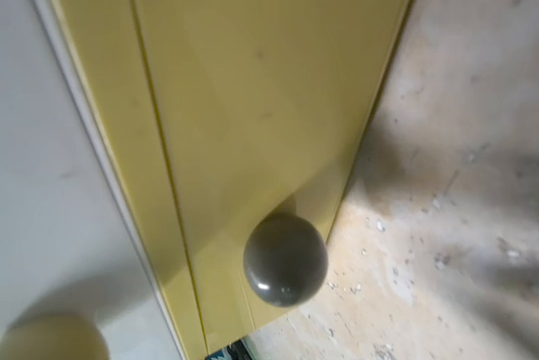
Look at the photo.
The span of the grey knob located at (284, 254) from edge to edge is 2.8cm.
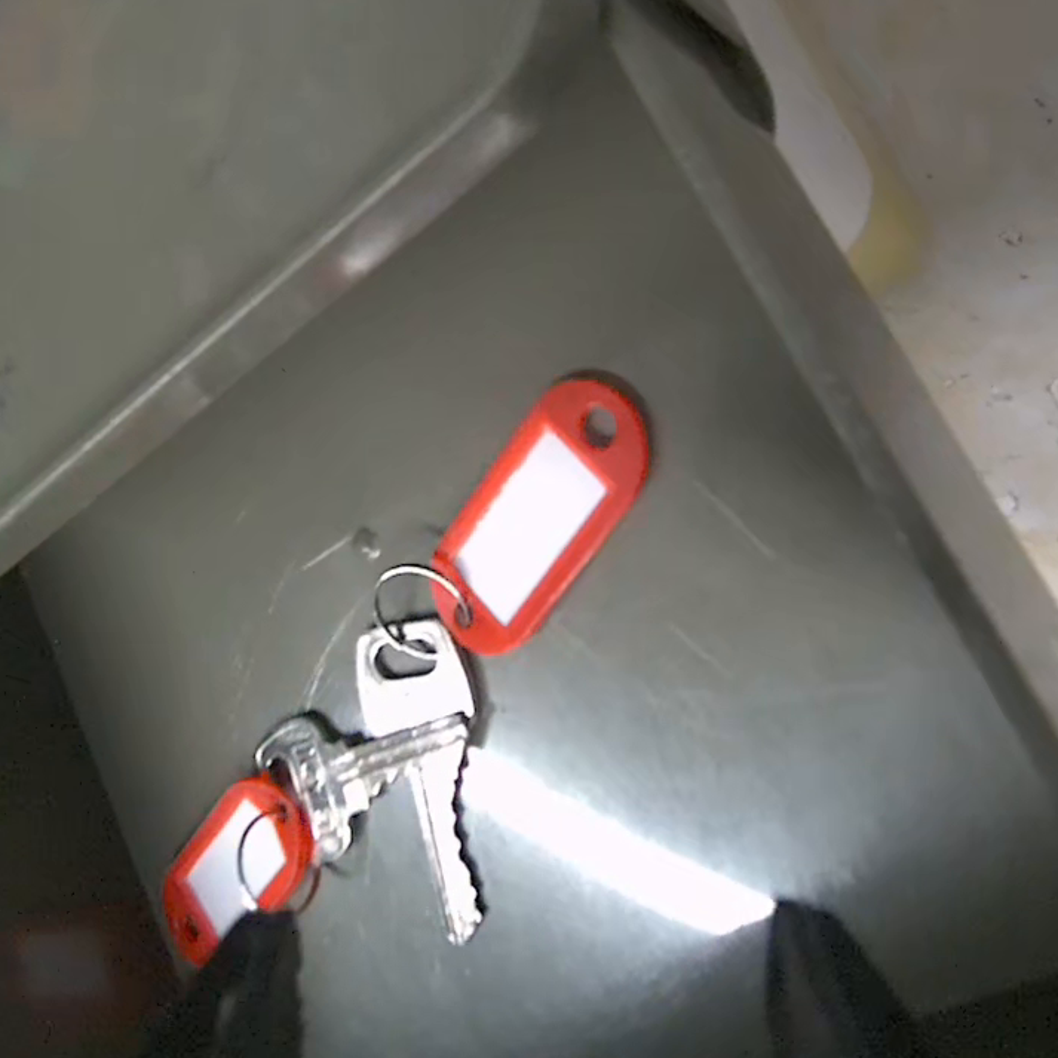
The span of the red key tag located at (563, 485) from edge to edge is 2.1cm.
